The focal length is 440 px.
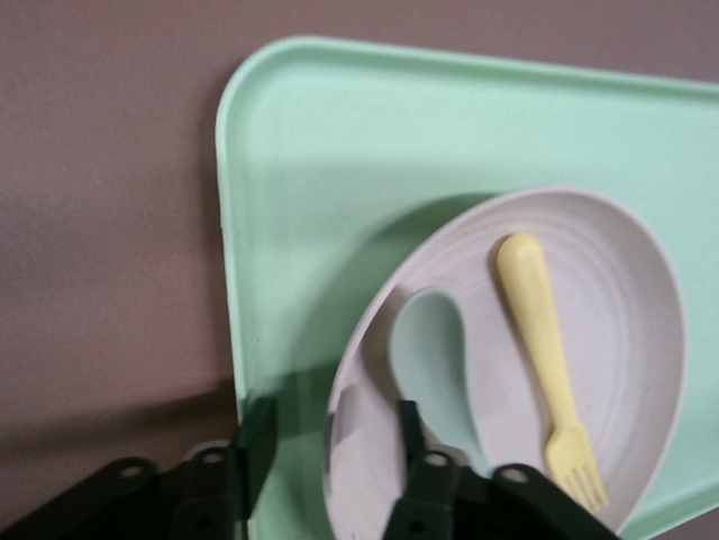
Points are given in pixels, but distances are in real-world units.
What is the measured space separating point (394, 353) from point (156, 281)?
89mm

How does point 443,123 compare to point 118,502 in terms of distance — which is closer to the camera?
point 118,502

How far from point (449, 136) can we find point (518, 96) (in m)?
0.04

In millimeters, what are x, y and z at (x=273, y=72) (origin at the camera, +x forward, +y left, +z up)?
(148, 30, 69)

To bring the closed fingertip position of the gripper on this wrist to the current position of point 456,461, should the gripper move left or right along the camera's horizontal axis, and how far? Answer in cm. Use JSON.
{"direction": "right", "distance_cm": 3.6}

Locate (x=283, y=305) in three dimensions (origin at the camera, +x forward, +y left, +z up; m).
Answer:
(0.161, 0.029, -0.011)

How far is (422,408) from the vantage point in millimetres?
174

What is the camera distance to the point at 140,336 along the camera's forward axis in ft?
0.49

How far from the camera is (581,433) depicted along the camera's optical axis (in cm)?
21.3

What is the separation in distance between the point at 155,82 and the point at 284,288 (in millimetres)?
80

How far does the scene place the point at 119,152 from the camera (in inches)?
5.48

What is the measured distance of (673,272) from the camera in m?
0.22

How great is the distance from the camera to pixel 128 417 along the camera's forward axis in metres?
0.15

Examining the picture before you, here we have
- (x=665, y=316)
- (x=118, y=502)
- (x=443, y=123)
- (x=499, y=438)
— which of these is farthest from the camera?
(x=665, y=316)

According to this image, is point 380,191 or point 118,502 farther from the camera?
point 380,191

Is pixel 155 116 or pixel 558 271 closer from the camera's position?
pixel 155 116

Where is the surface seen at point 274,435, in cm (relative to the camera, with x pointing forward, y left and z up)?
(15.8, 3.2, -5.9)

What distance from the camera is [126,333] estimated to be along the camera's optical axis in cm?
14.7

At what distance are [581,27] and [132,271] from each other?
0.22 m

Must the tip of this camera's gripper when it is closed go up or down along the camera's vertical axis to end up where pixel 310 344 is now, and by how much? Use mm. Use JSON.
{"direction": "up", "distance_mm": 35}

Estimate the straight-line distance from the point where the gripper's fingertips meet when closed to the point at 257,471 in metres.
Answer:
0.04

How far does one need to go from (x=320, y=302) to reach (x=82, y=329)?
8.0 centimetres

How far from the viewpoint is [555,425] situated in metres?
0.21

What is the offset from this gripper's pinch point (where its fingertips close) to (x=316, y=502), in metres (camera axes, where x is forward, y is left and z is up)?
(0.015, 0.009, -0.032)

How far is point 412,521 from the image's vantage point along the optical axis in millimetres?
86

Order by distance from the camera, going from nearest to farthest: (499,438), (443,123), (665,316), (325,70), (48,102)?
(48,102)
(325,70)
(443,123)
(499,438)
(665,316)

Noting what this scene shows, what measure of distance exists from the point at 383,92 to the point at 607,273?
0.14 m
